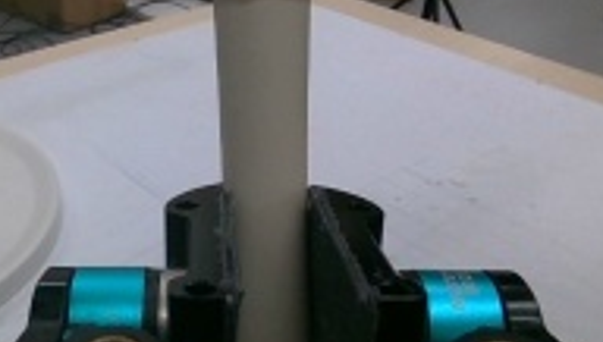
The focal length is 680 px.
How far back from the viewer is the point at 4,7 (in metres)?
2.381

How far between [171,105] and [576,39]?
2.505m

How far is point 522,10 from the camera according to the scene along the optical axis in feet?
9.621

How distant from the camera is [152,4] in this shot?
245.1 centimetres

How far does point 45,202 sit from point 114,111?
0.127 meters

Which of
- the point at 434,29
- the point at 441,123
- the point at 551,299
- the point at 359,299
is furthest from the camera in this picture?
the point at 434,29

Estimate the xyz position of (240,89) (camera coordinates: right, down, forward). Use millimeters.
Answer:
(-9, -11, 93)

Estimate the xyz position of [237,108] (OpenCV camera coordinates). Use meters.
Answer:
(-0.009, -0.008, 0.093)

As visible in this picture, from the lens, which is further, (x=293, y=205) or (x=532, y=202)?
(x=532, y=202)

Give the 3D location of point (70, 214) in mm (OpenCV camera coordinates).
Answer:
(-122, 23, 346)

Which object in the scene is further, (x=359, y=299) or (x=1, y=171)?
(x=1, y=171)

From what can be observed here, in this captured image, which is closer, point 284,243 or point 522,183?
point 284,243

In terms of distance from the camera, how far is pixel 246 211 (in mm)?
92

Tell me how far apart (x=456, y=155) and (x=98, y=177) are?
0.727ft

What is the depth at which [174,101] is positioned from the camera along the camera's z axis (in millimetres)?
470

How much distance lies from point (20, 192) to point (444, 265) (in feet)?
0.717

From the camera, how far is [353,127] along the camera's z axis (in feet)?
1.529

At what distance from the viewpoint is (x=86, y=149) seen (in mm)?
403

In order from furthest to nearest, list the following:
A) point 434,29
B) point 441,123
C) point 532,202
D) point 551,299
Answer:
point 434,29
point 441,123
point 532,202
point 551,299

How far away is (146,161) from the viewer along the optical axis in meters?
0.399

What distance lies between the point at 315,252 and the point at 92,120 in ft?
1.221

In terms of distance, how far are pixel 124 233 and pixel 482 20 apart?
263.6 cm

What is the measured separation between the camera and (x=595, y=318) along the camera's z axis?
32.6 centimetres
